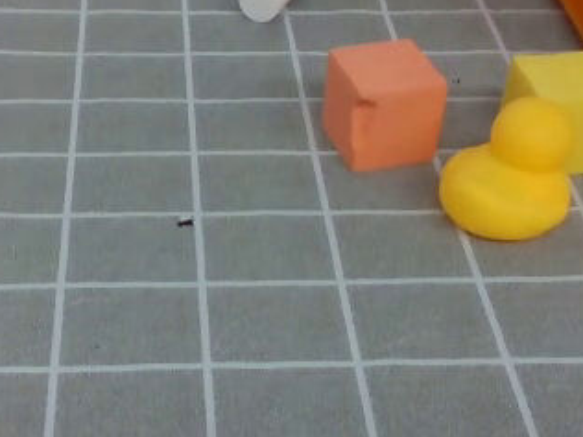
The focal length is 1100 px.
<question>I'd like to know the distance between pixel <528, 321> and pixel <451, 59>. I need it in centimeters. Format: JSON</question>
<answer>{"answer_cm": 17.6}</answer>
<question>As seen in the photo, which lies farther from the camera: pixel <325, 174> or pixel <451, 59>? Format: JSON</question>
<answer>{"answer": "pixel <451, 59>"}</answer>
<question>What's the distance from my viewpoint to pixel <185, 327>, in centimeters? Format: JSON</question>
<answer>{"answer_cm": 36.8}</answer>
